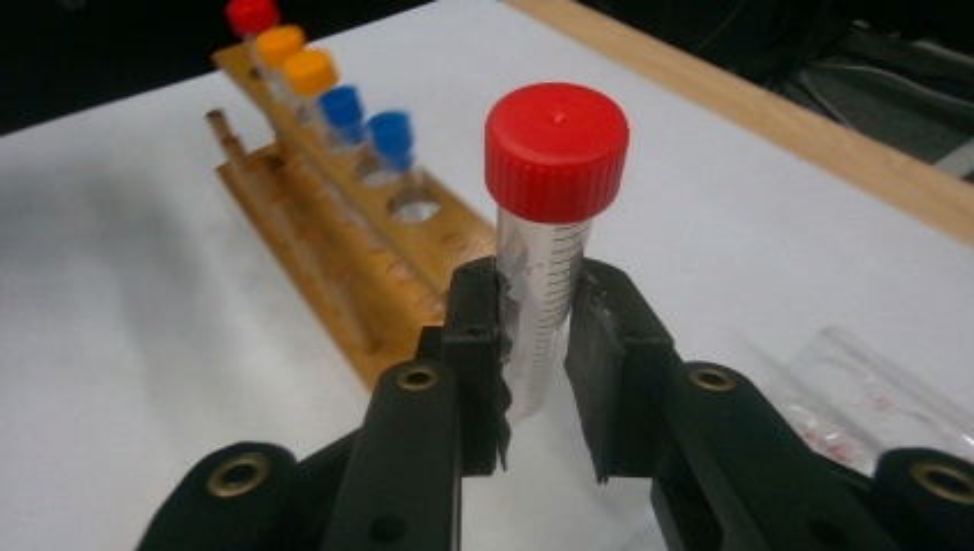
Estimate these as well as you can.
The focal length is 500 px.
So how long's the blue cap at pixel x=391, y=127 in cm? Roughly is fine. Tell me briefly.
Roughly 2 centimetres.
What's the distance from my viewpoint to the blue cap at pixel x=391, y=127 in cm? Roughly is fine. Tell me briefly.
It's 18 centimetres away.
